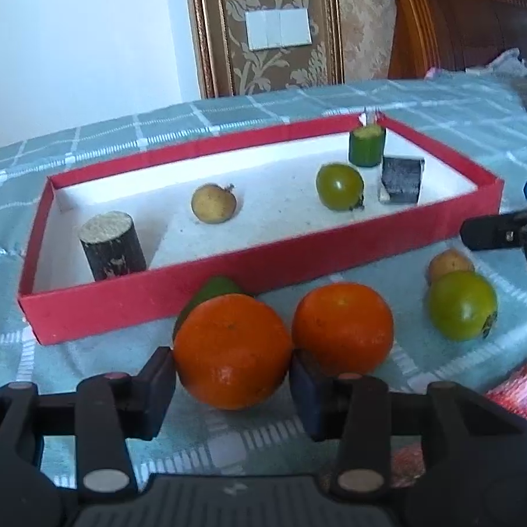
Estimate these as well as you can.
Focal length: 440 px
The brown longan at pixel (212, 202) — depth?
A) 518 mm
B) 296 mm
Answer:
B) 296 mm
Estimate the brown longan at pixel (212, 202)'s real width, not how big it looks in the image.
A) 33 mm
B) 71 mm
Answer:
A) 33 mm
How much is the distance from the wooden chair at pixel (449, 28) to the green tomato at pixel (461, 304)?
A) 613 mm
B) 2712 mm
C) 1289 mm
Answer:
C) 1289 mm
Between the brown longan at pixel (212, 202) and the red tray at pixel (152, 299), what's the distance?
A) 47 mm
B) 22 mm
C) 10 mm
D) 101 mm
Answer:
D) 101 mm
